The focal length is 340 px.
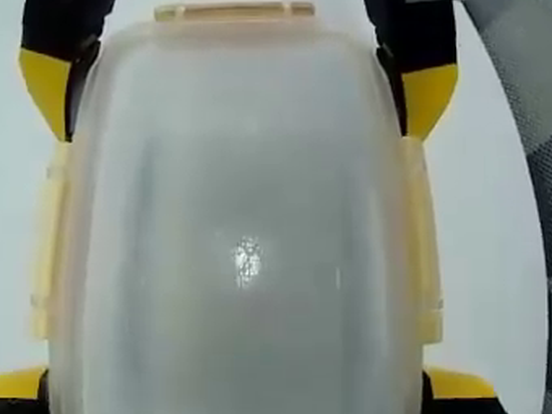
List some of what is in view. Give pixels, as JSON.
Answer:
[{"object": "clear plastic container", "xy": [236, 275]}]

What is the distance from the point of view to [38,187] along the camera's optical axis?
0.167m

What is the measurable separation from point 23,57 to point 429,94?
5.50 inches

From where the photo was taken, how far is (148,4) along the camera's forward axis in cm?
21.3

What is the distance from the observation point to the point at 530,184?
18.4cm

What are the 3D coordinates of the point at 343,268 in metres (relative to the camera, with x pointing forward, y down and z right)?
(0.156, 0.028, 0.031)

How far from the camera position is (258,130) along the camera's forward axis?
16.7cm

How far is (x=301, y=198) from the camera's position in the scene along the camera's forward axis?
16.2 cm

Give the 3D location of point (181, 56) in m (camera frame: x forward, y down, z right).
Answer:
(0.162, -0.079, -0.048)

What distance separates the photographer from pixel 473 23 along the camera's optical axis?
24.2cm

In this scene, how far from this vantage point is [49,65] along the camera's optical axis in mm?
91

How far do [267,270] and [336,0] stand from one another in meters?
0.200

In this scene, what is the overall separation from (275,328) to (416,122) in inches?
4.13

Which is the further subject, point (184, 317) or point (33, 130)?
point (33, 130)

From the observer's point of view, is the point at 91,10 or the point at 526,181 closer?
the point at 91,10

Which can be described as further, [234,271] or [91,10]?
[234,271]

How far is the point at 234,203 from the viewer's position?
159 mm

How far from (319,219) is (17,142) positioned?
0.195m
